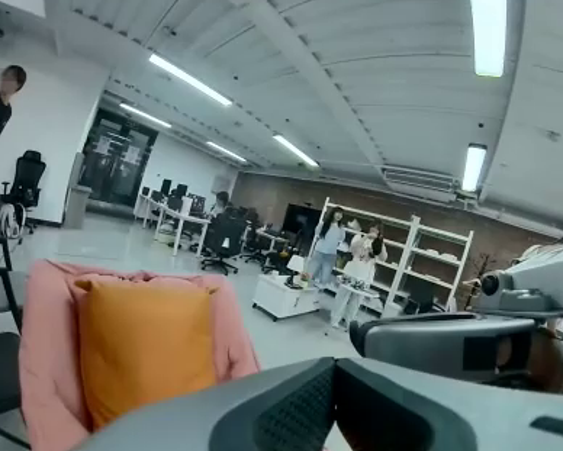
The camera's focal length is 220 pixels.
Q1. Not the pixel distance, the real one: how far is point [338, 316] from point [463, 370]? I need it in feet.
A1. 9.8 feet

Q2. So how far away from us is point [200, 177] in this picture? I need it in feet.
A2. 19.1 feet

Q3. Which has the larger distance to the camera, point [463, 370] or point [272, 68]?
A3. point [272, 68]

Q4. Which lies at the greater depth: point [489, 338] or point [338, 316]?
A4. point [338, 316]

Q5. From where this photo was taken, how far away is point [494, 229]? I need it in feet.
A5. 9.4 feet

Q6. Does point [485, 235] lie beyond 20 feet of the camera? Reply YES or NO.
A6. NO

